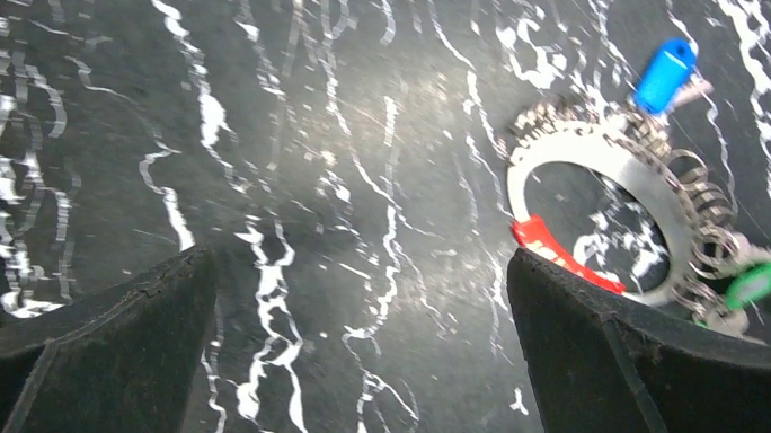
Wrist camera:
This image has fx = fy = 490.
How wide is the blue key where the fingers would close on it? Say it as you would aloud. One inch
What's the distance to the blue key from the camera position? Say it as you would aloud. Eleven inches
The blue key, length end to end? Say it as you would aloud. Two inches
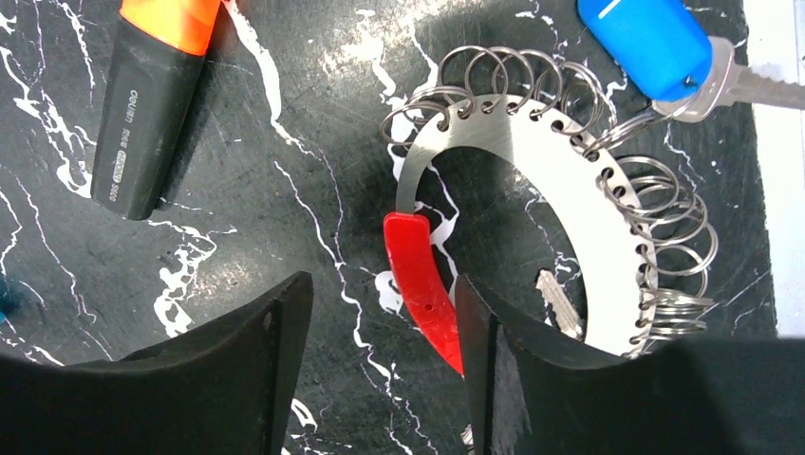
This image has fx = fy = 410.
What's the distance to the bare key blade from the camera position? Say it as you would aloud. Seven inches
